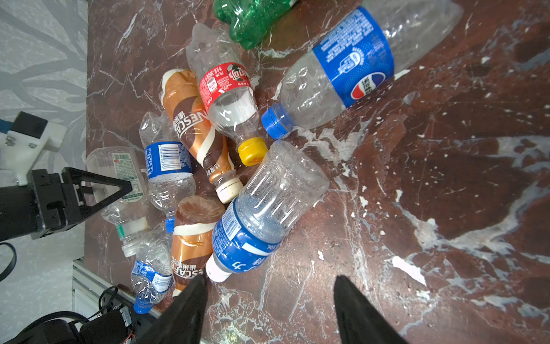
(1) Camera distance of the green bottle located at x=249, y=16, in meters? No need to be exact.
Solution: 0.20m
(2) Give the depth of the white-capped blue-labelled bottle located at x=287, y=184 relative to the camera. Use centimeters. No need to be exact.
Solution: 15cm
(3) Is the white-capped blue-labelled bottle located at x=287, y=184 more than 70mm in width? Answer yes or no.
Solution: no
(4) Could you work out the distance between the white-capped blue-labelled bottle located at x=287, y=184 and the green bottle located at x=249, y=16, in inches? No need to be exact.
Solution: 7in
